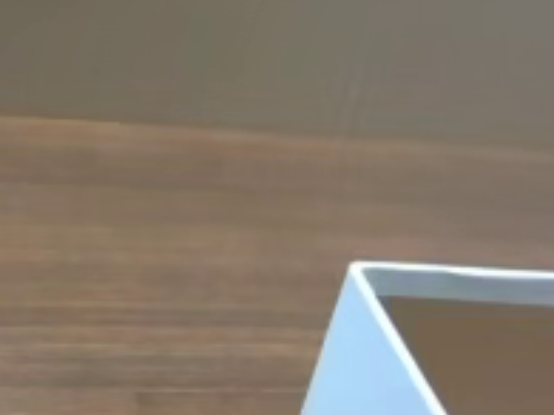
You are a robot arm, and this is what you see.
Depth comparison of the spot at pixel (203, 240) and the spot at pixel (546, 69): the farther is the spot at pixel (546, 69).
The distance from the camera to the spot at pixel (115, 319) is 425mm.
The camera depth at the spot at pixel (370, 405) is 286mm.
Taking depth into account, the spot at pixel (203, 240) and the spot at pixel (69, 186) are 88mm apart.
The camera is separated from the spot at pixel (78, 174) by 543mm.
Looking through the camera, the spot at pixel (83, 152) is about 572mm away.
The camera sees the spot at pixel (69, 186) at a depth of 530mm.
